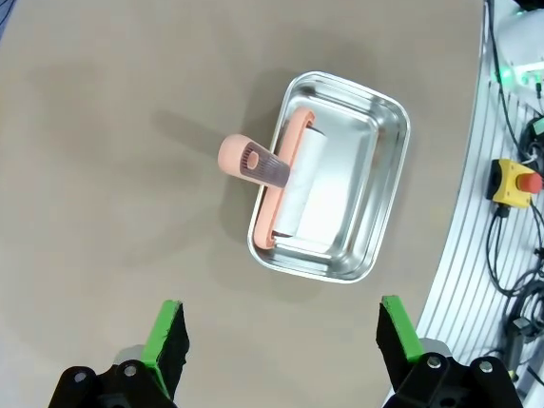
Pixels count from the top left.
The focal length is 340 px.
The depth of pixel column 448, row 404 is 9 centimeters.
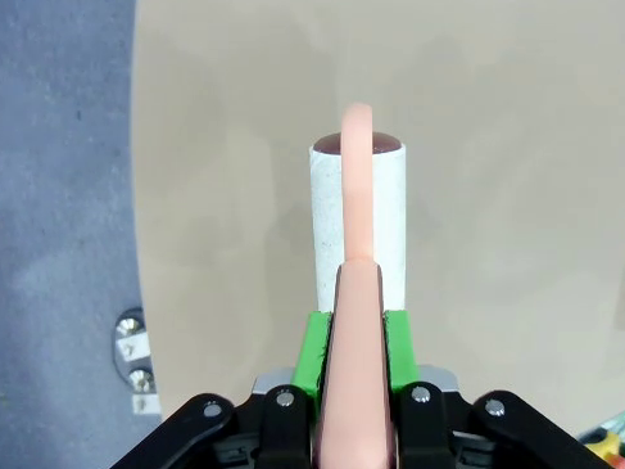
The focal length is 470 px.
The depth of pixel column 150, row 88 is 26 centimeters.
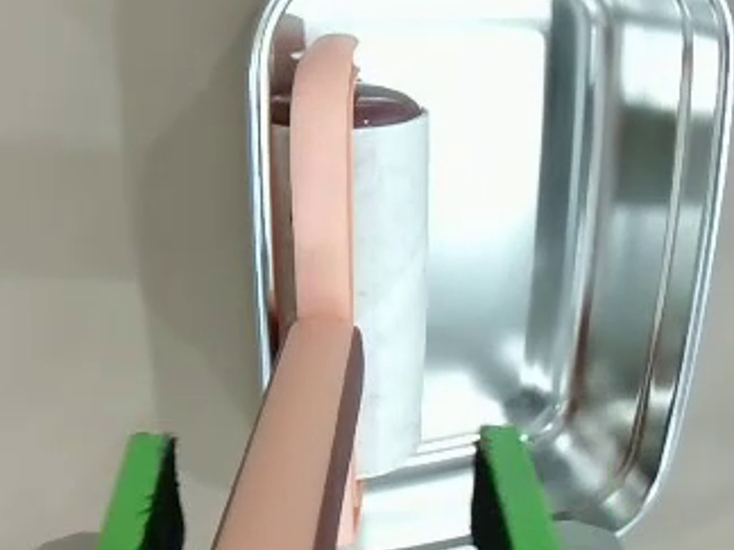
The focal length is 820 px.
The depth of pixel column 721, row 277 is 30 centimeters.
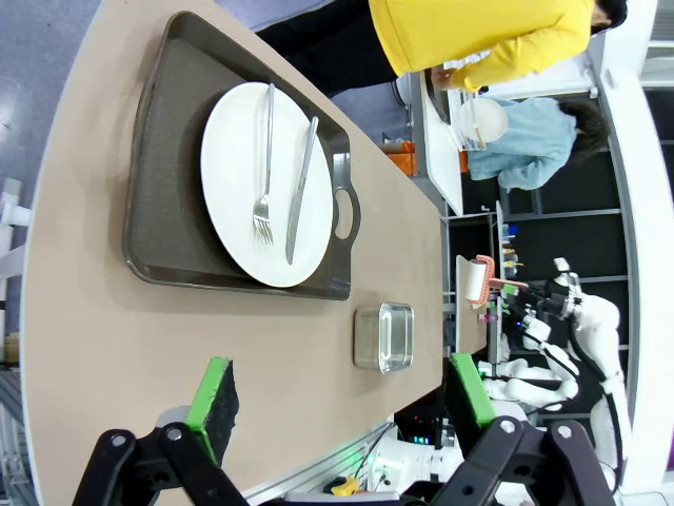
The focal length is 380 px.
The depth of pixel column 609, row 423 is 73 centimeters.
